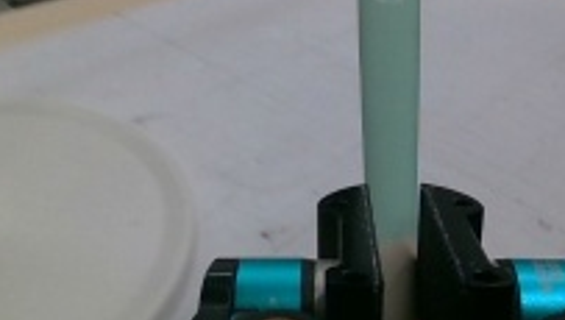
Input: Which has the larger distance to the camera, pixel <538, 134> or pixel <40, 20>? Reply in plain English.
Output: From the camera's viewpoint, the farther of pixel <538, 134> and pixel <40, 20> is pixel <40, 20>.
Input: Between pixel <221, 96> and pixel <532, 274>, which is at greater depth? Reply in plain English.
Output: Of pixel <221, 96> and pixel <532, 274>, the one sitting further away is pixel <221, 96>.
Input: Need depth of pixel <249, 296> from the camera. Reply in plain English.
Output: The distance from the camera to pixel <249, 296> comes out to 9 centimetres.
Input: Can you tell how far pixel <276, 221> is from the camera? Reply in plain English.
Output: From the viewpoint of this photo, pixel <276, 221> is 30 centimetres away.
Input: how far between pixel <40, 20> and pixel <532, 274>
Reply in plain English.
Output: distance from pixel <40, 20> to pixel <532, 274> is roughly 44 centimetres
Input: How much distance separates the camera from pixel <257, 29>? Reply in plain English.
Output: The camera is separated from pixel <257, 29> by 47 centimetres.
